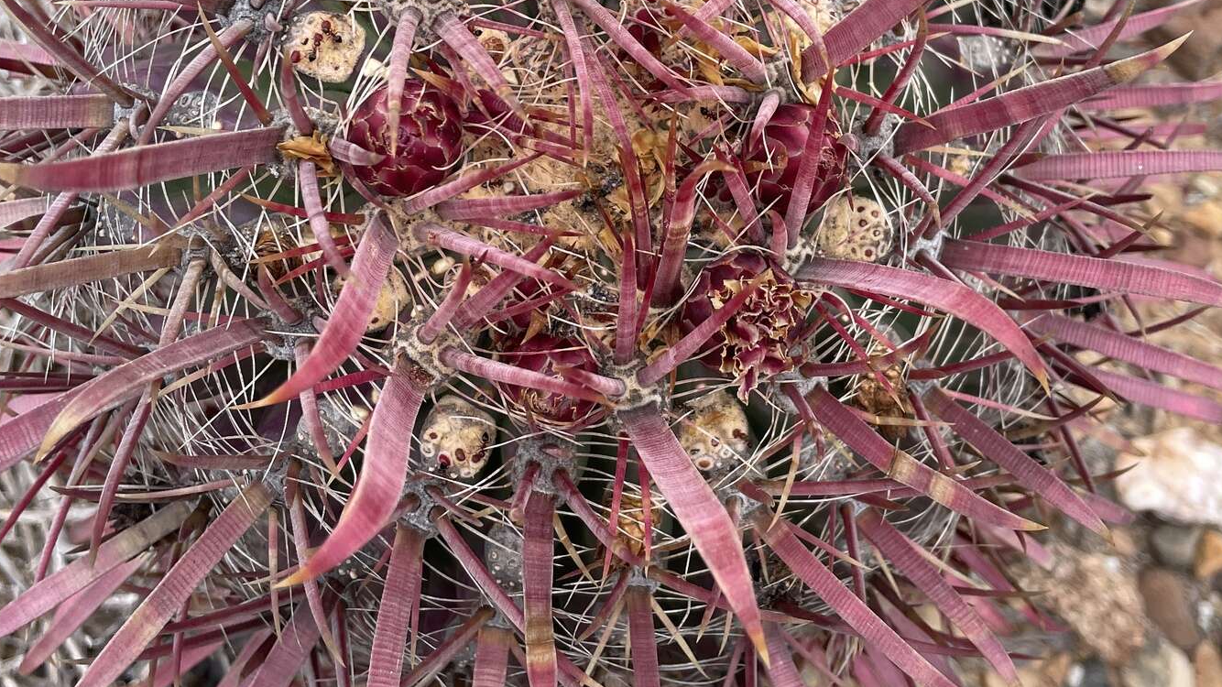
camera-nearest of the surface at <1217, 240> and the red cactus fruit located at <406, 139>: The red cactus fruit located at <406, 139>
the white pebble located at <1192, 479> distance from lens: 63.2cm
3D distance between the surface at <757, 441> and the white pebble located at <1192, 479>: 29.4cm
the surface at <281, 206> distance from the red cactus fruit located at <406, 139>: 2.9cm
